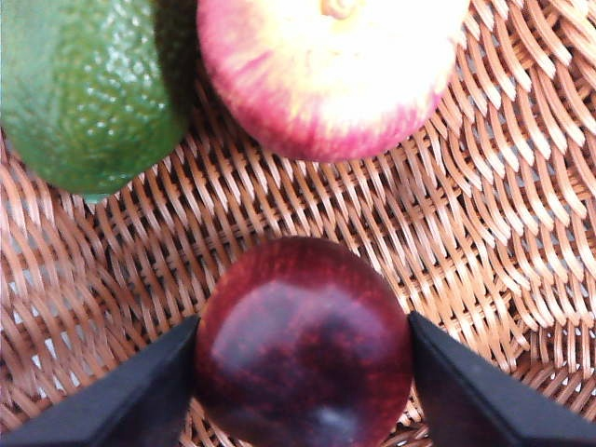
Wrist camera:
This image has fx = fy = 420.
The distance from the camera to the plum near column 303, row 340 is 3.8 inches.
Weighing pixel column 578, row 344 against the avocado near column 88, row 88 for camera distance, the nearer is the avocado near column 88, row 88.
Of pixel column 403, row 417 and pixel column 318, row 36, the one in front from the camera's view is pixel column 318, row 36.
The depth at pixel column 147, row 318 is 6.2 inches.
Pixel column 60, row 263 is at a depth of 5.5 inches.
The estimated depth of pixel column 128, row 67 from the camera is 4.2 inches.
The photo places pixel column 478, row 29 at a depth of 5.1 inches.
